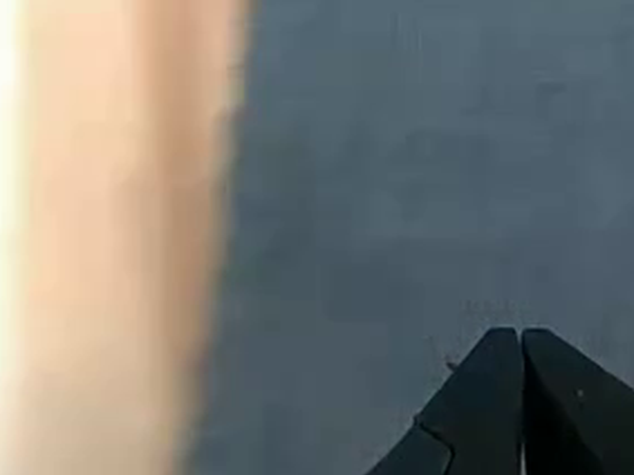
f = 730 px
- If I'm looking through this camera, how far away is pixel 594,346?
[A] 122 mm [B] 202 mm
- A
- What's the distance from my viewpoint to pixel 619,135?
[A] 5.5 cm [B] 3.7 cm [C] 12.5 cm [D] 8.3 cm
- C
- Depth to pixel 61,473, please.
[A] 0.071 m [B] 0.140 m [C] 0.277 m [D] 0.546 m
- B
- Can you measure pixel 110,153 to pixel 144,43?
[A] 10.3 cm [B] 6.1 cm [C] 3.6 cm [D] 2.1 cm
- D
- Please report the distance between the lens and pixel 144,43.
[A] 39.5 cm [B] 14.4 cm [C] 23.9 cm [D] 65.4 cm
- B
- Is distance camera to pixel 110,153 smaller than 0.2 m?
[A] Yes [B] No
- A
